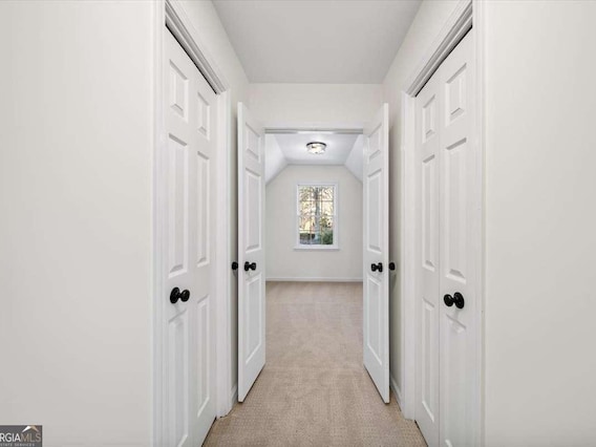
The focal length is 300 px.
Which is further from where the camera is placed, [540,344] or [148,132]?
[148,132]

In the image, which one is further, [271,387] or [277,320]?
[277,320]

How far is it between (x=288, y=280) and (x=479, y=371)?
19.1 ft

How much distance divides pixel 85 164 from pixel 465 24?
148 cm

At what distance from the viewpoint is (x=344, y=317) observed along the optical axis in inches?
155

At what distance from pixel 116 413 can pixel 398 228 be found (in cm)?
172

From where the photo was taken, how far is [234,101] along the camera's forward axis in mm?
2142

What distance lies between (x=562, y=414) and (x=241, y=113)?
2.03 m

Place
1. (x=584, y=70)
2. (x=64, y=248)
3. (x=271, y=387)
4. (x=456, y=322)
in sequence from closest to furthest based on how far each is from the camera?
(x=584, y=70) → (x=64, y=248) → (x=456, y=322) → (x=271, y=387)

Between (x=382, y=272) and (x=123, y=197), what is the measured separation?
158 centimetres

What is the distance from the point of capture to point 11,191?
94cm

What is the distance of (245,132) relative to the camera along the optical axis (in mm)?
2046

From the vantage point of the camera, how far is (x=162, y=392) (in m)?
1.12

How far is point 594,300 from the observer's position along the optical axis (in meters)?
0.69

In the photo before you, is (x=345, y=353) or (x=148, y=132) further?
(x=345, y=353)

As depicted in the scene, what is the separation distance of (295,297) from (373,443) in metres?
3.57

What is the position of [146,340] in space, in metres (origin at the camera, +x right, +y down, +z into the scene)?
(-0.51, 0.40, 1.05)

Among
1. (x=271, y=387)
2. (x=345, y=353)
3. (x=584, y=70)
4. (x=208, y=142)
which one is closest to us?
(x=584, y=70)

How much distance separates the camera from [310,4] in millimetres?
1695

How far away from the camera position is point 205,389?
5.54 ft

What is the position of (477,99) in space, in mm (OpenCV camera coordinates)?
(634, -437, 1029)

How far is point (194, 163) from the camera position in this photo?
1521 mm

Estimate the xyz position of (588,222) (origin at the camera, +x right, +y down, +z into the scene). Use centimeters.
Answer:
(70, 0, 70)
